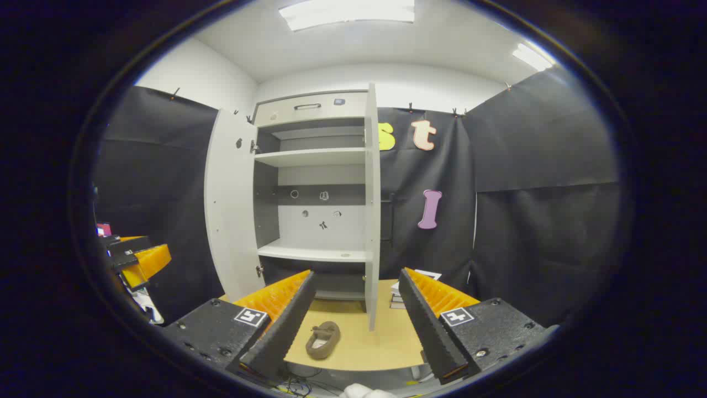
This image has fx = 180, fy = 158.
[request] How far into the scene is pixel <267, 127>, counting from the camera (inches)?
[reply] 25.9 in from the camera.
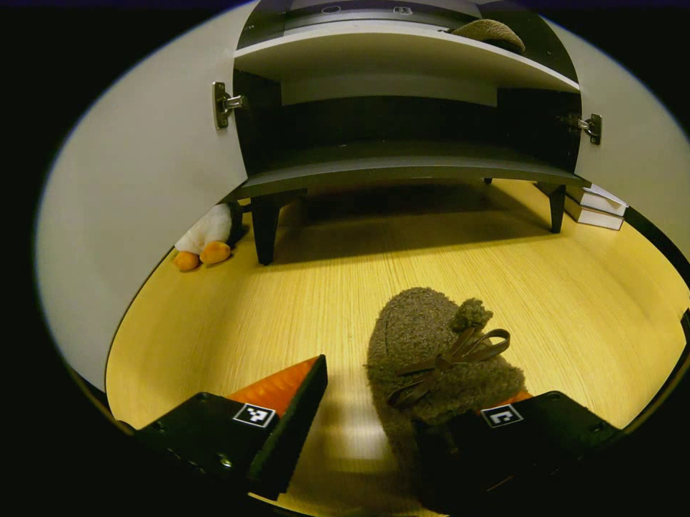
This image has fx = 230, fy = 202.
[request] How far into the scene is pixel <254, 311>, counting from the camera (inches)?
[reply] 8.8 in from the camera.
